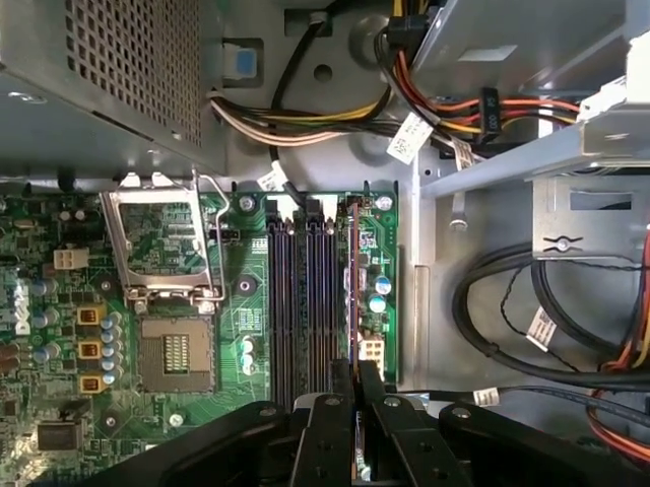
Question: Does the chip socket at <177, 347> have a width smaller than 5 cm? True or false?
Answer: true

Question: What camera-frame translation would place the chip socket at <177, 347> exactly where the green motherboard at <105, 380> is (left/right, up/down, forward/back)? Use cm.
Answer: left: 3.9 cm; down: 1.8 cm; back: 0.1 cm

